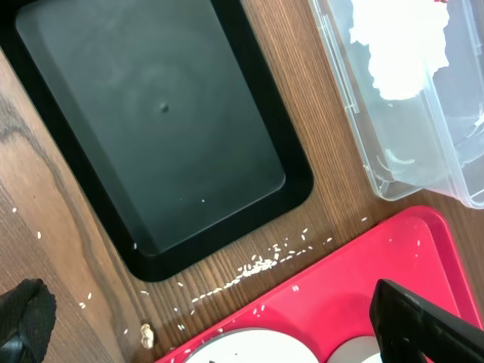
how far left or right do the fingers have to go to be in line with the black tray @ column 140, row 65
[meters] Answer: left: 0.066 m
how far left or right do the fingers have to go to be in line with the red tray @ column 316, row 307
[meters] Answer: right: 0.117 m
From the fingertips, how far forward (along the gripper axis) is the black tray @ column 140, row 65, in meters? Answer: 0.247 m
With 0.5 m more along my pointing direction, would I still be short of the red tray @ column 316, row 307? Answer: no
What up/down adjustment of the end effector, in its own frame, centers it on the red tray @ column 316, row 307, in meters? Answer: down: 0.221 m
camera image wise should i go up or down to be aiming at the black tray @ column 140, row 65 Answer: up
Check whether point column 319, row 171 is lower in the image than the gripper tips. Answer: no
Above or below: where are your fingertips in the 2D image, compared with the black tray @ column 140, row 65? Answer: below
